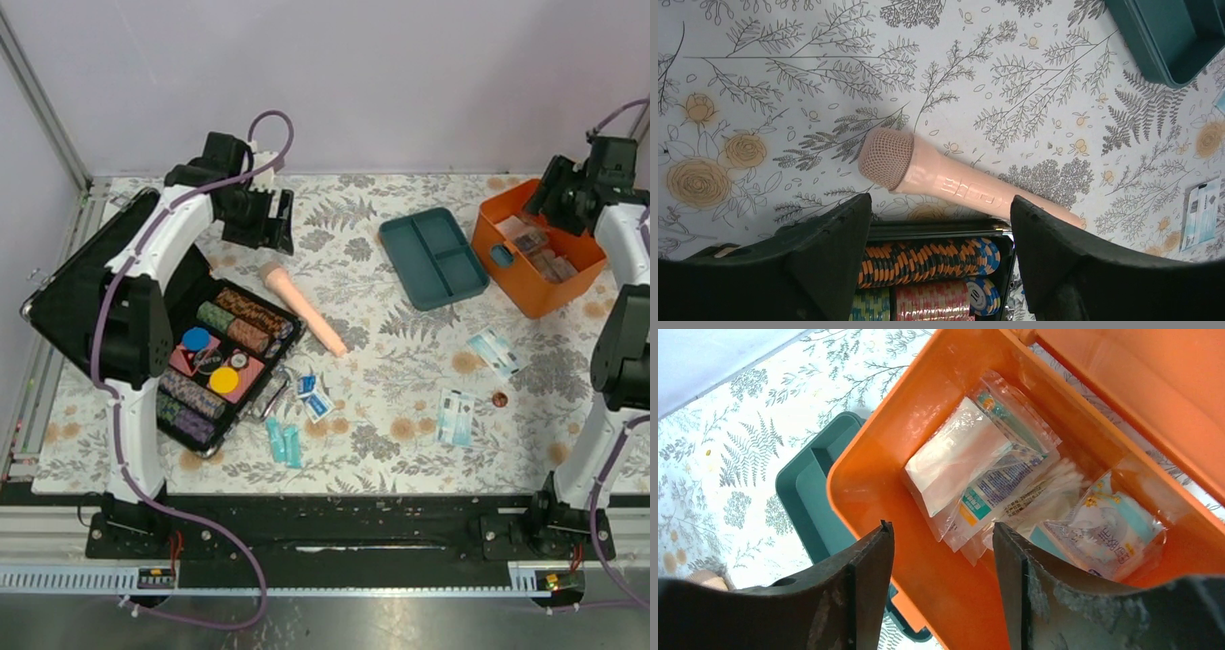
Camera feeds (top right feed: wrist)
Looking down the gripper's axis, the fingertips are behind the black chip case at (x=938, y=231) by 3.2 cm.
